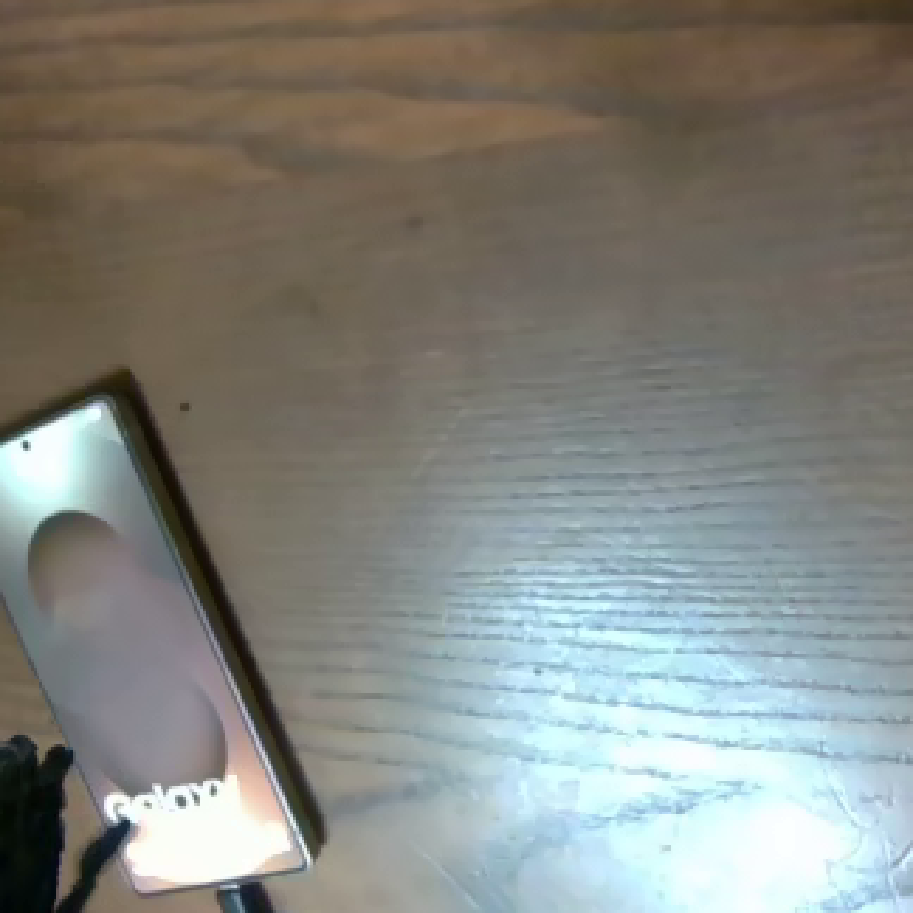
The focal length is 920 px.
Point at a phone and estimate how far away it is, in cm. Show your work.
Pixel: (80, 533)
Edges: (34, 427), (235, 880)
Size in the image = √((235 - 34)² + (880 - 427)²) = 496 px
Actual size ≈ 16.0 cm
Depth = focal length × actual size / size in the image = 920 × 16.0 / 496 = 29.7 cm
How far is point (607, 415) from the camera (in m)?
0.242
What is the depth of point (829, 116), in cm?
21.3
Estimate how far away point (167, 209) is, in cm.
26.6
